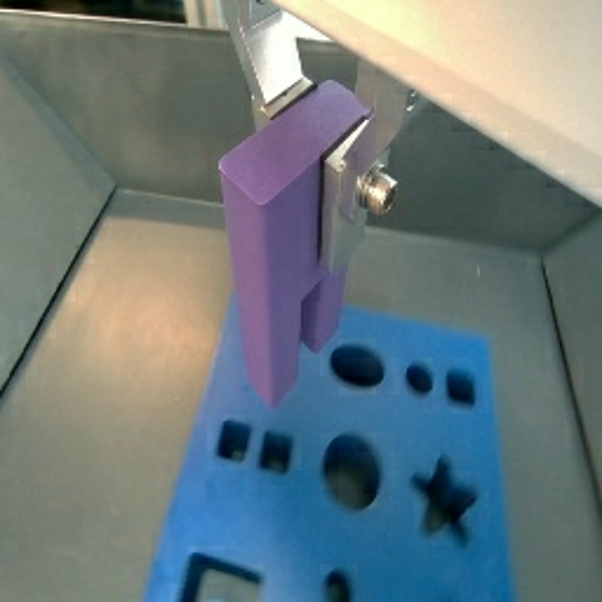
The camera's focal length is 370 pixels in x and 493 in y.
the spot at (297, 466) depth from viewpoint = 26.8 cm
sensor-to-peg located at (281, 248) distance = 12.6 cm
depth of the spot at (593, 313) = 34.0 cm
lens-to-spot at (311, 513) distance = 25.2 cm
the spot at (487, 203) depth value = 40.9 cm
